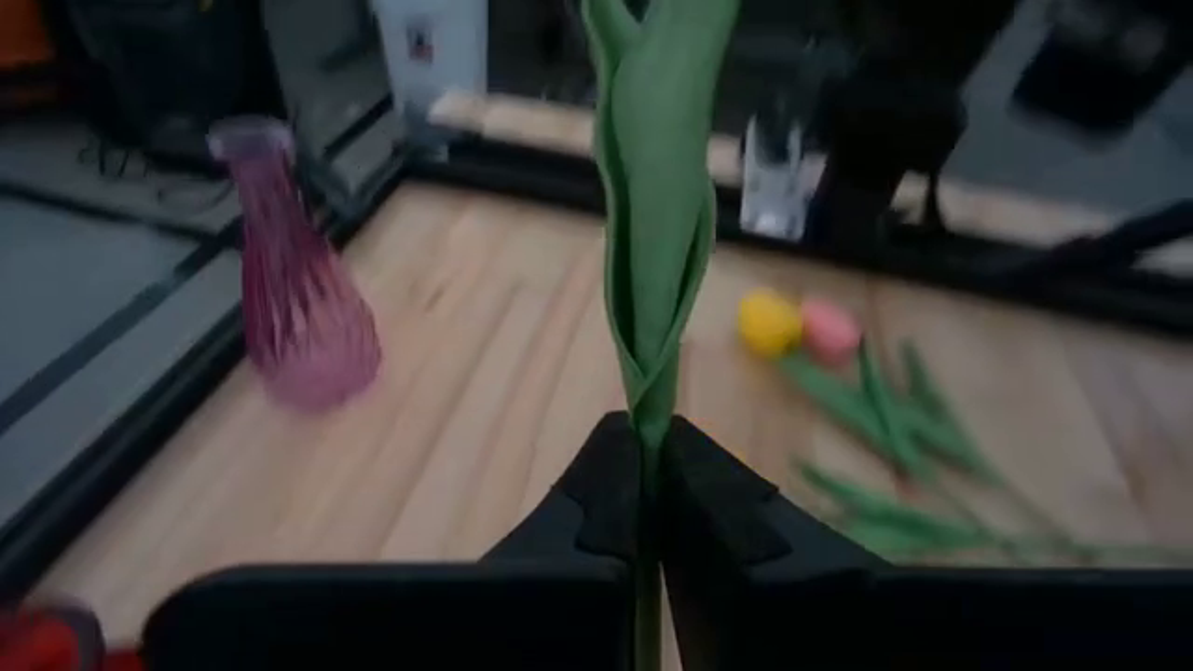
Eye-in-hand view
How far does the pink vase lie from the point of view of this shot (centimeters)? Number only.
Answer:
29.0
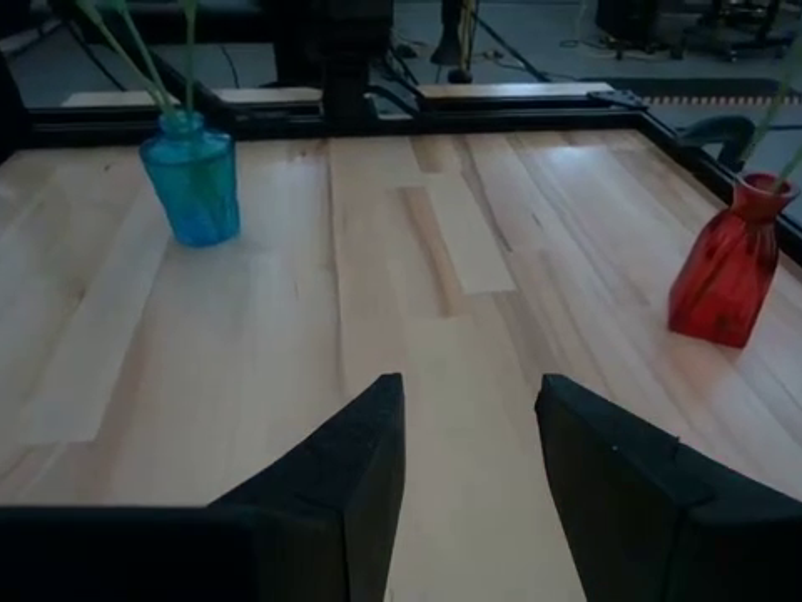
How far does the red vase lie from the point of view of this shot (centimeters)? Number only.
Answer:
36.3
